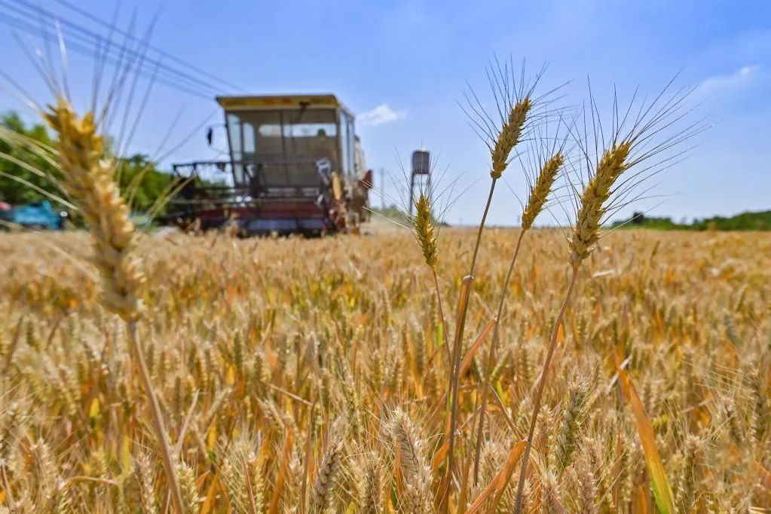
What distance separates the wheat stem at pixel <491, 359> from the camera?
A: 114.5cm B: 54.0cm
B
